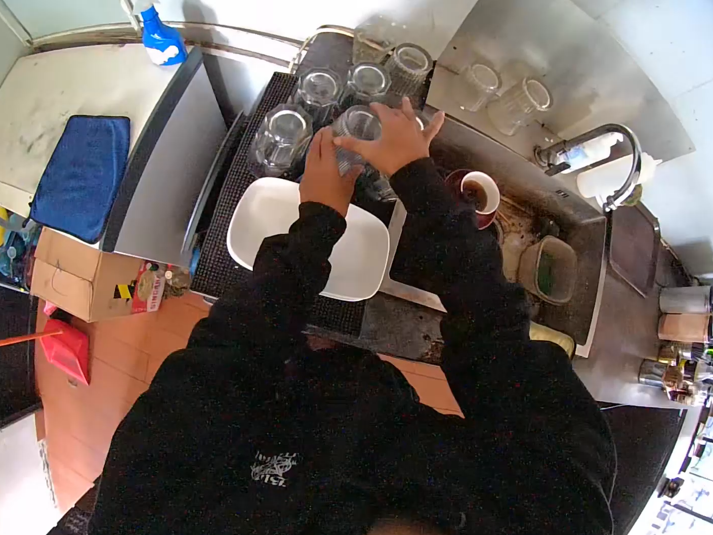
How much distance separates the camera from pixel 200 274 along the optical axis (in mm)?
447

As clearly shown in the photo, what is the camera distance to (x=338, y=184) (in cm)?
40.0

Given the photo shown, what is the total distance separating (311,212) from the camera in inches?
15.68

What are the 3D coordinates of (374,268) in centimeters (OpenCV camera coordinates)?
(2.7, 0.1, 48.3)

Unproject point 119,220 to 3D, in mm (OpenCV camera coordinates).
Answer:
(-492, -102, 505)

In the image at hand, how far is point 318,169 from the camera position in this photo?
1.291ft

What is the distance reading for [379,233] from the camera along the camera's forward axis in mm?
491

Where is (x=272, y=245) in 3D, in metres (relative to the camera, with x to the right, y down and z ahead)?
(-0.106, -0.028, 0.387)

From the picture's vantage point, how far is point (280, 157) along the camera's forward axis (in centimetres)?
41.5

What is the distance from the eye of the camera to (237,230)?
16.37 inches

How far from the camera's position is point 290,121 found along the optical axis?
15.95 inches

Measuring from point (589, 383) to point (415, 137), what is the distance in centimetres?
72.5

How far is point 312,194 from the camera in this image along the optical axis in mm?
402
